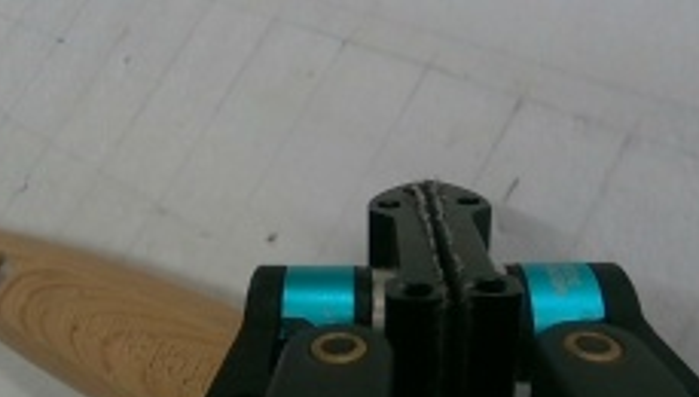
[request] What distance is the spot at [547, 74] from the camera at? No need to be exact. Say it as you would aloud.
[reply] one hundred sixteen millimetres
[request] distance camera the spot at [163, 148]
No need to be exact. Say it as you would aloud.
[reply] one hundred forty-three millimetres
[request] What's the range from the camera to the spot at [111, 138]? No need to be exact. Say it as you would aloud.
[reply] one hundred fifty millimetres
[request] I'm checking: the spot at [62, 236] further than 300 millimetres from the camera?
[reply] no
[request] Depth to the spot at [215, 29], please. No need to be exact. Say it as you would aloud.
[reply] one hundred fifty-one millimetres
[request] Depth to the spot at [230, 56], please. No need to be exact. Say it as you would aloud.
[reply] one hundred forty-six millimetres
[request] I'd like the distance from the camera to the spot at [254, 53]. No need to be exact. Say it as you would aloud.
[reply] one hundred forty-three millimetres
